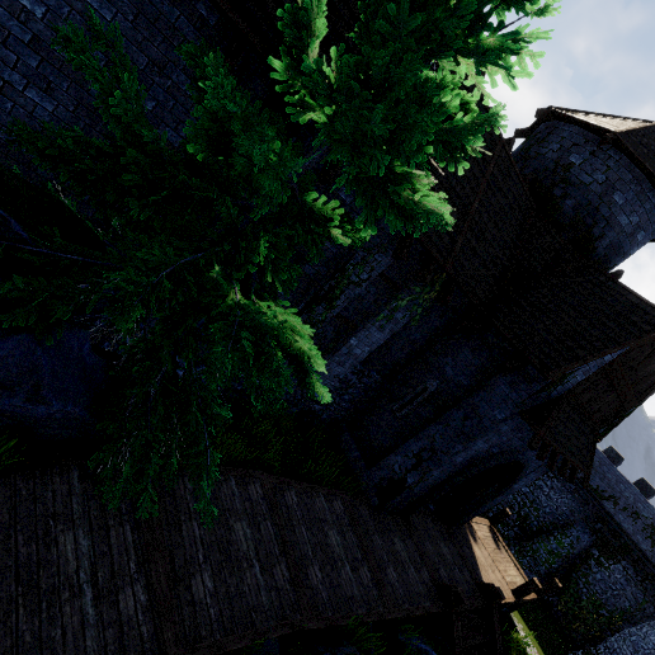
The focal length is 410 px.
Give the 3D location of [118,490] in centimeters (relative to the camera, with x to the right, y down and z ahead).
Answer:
(-245, 191, 459)

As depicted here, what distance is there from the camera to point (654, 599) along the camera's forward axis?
1115 inches

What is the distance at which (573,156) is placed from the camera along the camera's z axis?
12909 millimetres

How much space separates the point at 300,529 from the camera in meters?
8.60

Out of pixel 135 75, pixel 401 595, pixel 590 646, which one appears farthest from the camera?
pixel 590 646

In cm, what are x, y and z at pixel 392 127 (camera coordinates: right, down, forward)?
(54, -169, 348)

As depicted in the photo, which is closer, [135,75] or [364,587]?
[135,75]

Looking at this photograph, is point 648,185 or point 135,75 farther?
point 648,185

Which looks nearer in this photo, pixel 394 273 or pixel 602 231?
pixel 394 273

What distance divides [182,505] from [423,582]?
299 inches

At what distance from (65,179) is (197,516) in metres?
5.57

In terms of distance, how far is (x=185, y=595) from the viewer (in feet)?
18.7

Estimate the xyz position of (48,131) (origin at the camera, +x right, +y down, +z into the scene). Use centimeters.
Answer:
(-262, -184, 366)

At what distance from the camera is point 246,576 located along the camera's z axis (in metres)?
6.74

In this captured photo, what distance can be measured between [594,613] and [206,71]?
3950 cm

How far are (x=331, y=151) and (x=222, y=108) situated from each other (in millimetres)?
2235

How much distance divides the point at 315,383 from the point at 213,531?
443 centimetres

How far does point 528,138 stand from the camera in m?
14.6

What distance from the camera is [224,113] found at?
3174mm

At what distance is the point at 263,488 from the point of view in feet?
28.3

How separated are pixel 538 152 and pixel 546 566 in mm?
30719

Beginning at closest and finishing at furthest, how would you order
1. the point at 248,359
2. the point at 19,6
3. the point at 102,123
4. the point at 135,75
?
the point at 248,359, the point at 135,75, the point at 19,6, the point at 102,123

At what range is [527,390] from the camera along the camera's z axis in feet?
34.5
